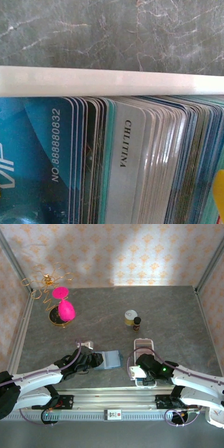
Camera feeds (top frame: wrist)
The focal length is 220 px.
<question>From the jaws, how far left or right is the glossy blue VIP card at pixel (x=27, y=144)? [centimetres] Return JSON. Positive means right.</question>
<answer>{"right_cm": -2.5}</answer>
